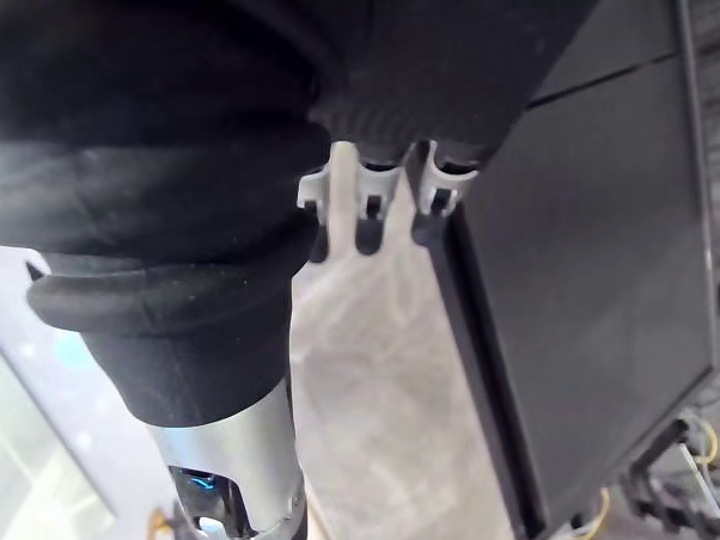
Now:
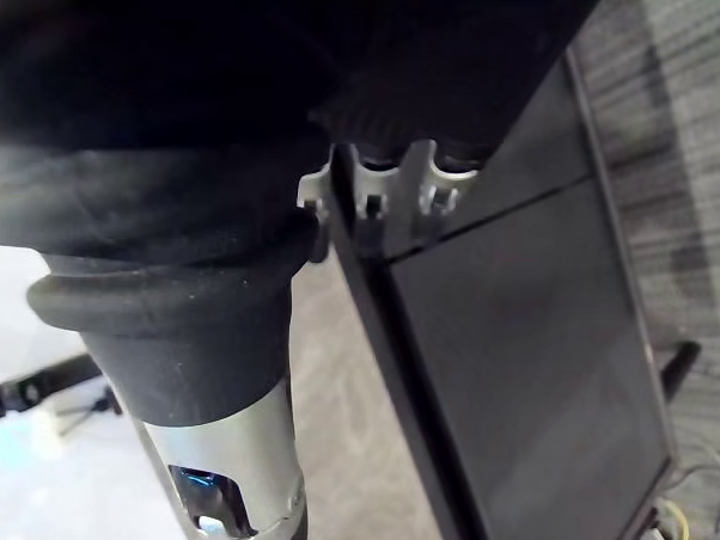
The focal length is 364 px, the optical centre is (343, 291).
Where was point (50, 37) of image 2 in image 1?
on the gripper
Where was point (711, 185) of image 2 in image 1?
out of view
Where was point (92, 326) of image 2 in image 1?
on the gripper
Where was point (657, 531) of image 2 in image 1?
[684, 446]
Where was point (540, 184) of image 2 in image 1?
[617, 64]
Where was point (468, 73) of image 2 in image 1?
on the gripper
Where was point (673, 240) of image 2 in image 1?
out of view
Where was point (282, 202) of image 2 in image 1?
on the gripper
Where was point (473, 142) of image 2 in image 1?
on the gripper
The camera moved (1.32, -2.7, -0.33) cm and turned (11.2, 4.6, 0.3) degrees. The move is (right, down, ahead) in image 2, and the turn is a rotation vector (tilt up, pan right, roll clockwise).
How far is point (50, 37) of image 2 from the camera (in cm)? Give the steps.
Same point in image 1: it moves with the camera, so can't triangulate
Depth by eye: about 3.8 cm
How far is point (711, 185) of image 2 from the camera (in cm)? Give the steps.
Same point in image 1: out of view, so can't triangulate
Depth by eye: about 51.9 cm
